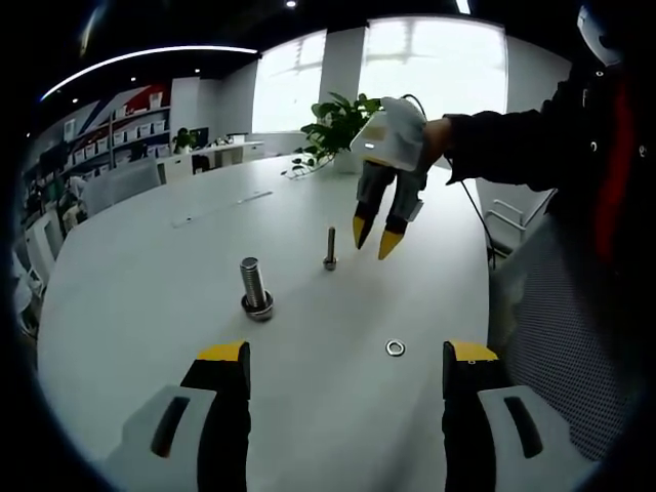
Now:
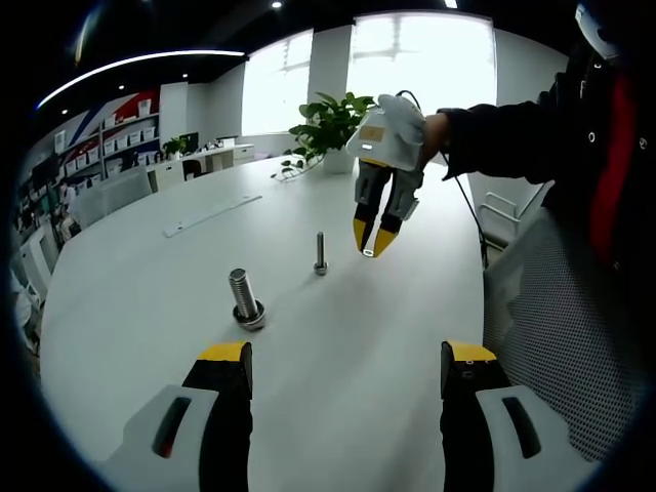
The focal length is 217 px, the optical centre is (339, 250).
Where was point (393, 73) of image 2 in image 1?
[404, 76]
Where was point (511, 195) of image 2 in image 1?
[518, 203]
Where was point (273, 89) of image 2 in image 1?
[284, 88]
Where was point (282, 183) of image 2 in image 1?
[292, 181]
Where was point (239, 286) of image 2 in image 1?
[250, 274]
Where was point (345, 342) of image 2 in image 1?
[353, 336]
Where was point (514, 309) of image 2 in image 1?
[518, 311]
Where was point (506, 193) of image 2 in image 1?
[513, 201]
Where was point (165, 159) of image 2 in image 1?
[174, 152]
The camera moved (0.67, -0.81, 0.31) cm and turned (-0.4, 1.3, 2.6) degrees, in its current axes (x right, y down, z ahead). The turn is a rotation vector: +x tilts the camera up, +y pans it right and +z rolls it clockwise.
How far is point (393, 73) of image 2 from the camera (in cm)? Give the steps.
Match in image 1: (404, 76)
Lens distortion: too large to triangulate
Depth by eye ~ 188.0 cm
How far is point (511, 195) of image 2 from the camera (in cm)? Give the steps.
Match in image 1: (518, 203)
Lens distortion: too large to triangulate
Depth by eye ~ 168.9 cm
